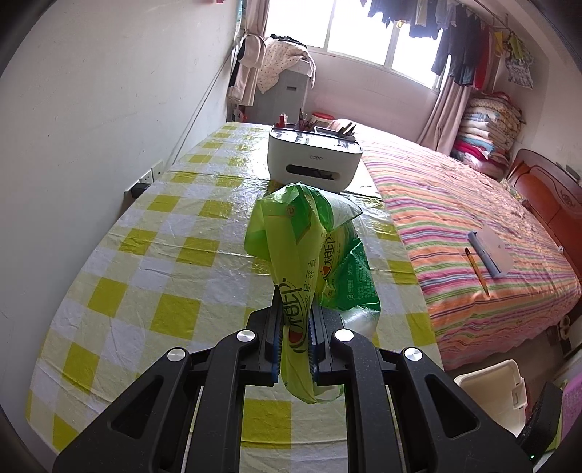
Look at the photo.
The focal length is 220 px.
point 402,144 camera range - 44.6 inches
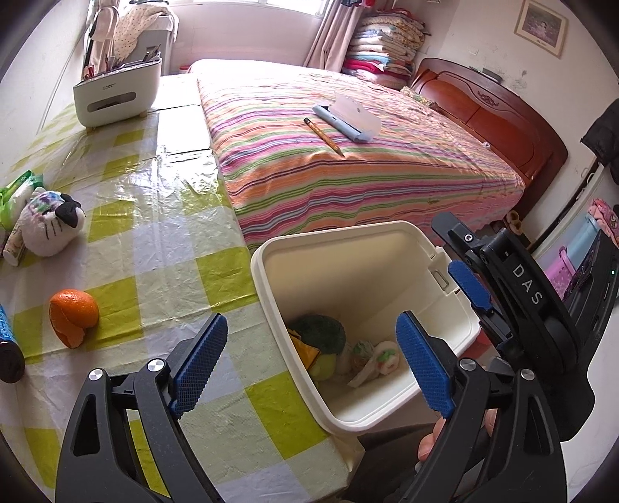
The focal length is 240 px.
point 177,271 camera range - 6.9 inches
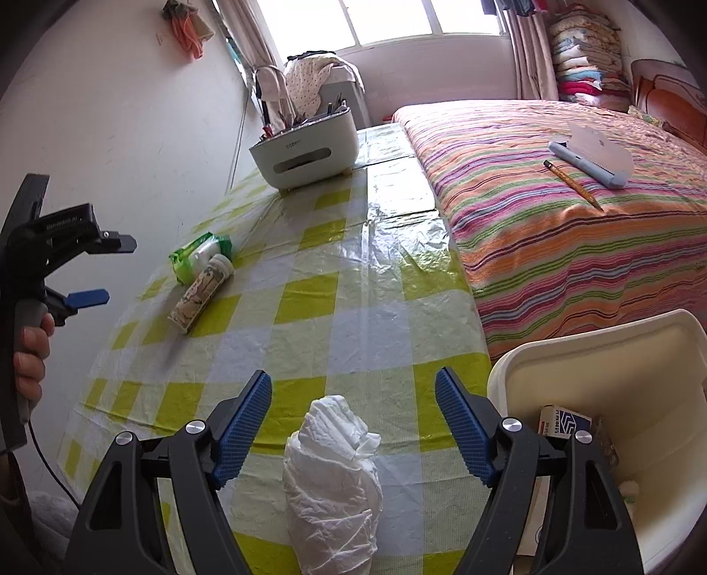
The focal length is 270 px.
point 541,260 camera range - 8.8 inches
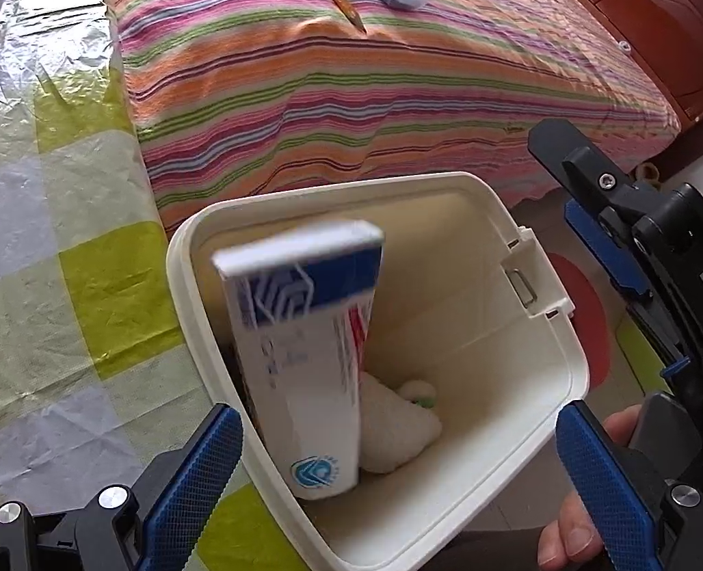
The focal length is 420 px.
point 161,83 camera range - 9.2 inches
